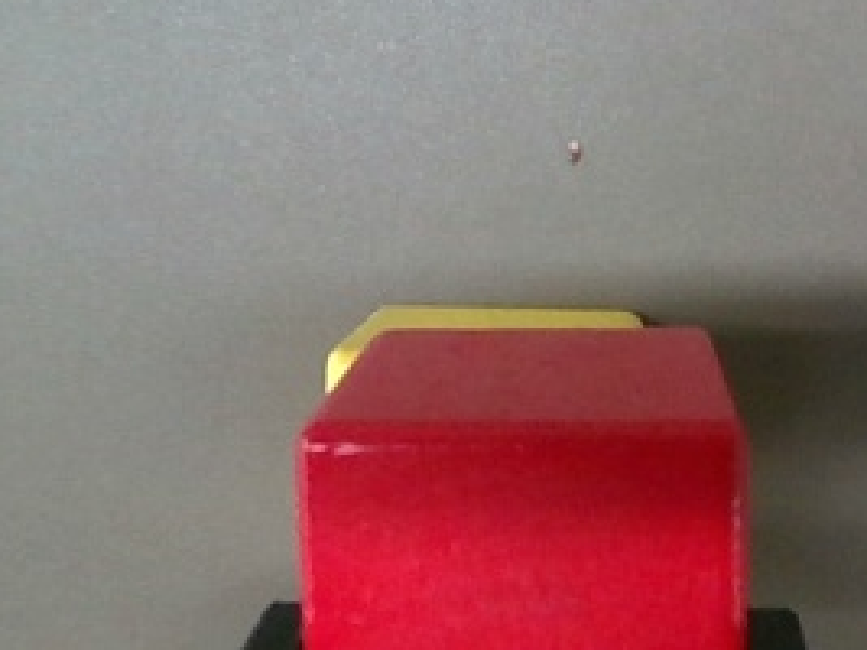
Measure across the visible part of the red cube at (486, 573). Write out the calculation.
Real size ≈ 4.9 cm
Edges: (300, 573), (748, 573)
Size in pixels = 748 - 300 = 448 px
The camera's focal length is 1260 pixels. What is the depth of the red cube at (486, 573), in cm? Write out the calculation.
Depth = focal length * real size / size in pixels = 1260 * 4.9 / 448 = 13.8 cm
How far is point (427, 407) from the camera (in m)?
0.142
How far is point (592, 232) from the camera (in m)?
0.232
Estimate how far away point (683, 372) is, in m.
0.159
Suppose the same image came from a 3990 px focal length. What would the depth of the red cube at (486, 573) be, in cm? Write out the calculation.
Depth = focal length * real size / size in pixels = 3990 * 4.9 / 448 = 43.6 cm
